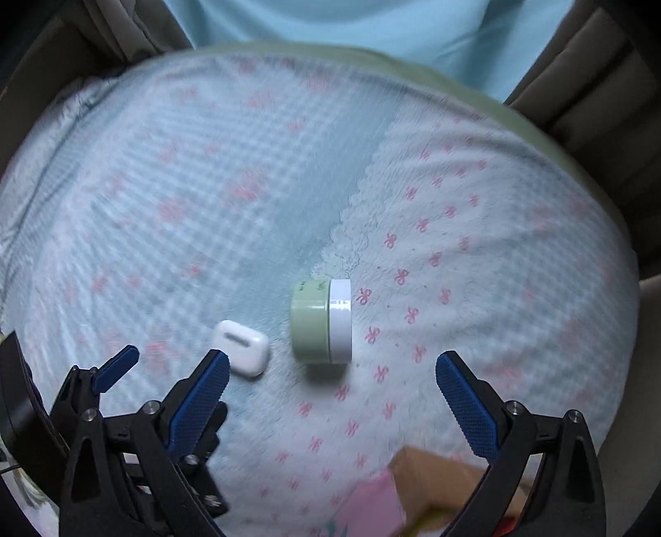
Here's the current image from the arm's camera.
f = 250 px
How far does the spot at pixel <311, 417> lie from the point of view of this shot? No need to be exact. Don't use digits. twenty-one centimetres
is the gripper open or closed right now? it's open
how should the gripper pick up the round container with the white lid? grip it gently around the sides and keep it steady so the lid doesn't come loose.
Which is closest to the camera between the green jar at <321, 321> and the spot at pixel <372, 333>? the green jar at <321, 321>
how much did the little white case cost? can't tell from the photo
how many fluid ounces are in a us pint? there are 16 us fluid ounces in a us pint.
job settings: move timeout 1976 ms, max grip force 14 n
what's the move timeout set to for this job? the move timeout is 1976 ms.
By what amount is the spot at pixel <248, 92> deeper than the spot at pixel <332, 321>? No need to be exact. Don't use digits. thirteen centimetres
